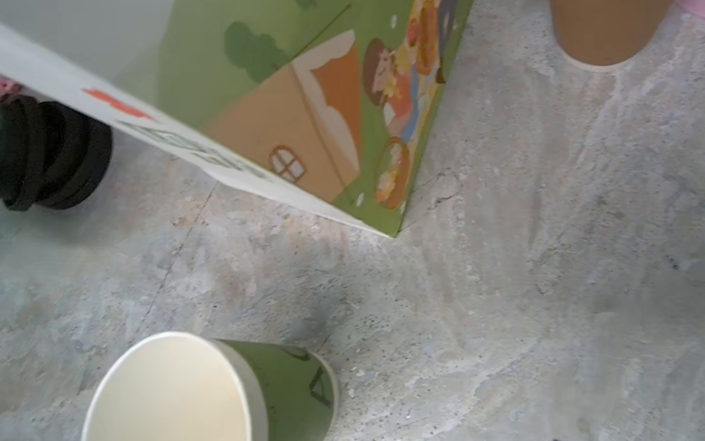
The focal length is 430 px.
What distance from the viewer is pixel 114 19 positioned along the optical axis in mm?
114

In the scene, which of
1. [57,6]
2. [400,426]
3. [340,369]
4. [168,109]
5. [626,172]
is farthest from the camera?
[340,369]

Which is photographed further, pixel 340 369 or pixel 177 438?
pixel 340 369

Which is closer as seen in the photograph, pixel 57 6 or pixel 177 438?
pixel 57 6

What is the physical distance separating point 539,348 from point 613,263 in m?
0.066

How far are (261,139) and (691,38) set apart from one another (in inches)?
10.60

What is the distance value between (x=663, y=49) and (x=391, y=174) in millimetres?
191

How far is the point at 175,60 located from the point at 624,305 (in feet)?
0.799

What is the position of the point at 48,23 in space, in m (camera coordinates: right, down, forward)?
(-0.061, -0.038, 0.104)

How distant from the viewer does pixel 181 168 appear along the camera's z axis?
0.385m

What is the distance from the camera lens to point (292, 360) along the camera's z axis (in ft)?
0.824

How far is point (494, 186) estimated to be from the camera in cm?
27.2

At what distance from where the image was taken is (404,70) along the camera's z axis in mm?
243

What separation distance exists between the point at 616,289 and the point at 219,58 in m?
0.230

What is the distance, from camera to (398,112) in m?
0.249

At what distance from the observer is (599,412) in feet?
0.722

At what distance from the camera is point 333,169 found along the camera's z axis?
20.9cm

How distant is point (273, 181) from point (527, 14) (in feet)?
0.719

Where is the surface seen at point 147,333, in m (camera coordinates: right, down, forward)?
(-0.151, 0.081, 0.364)

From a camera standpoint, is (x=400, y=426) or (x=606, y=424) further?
(x=400, y=426)

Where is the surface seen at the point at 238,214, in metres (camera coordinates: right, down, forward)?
(-0.083, -0.004, 0.352)

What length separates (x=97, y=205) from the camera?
414 millimetres

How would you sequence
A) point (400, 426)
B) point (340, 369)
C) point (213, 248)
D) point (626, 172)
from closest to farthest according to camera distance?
point (626, 172), point (400, 426), point (340, 369), point (213, 248)
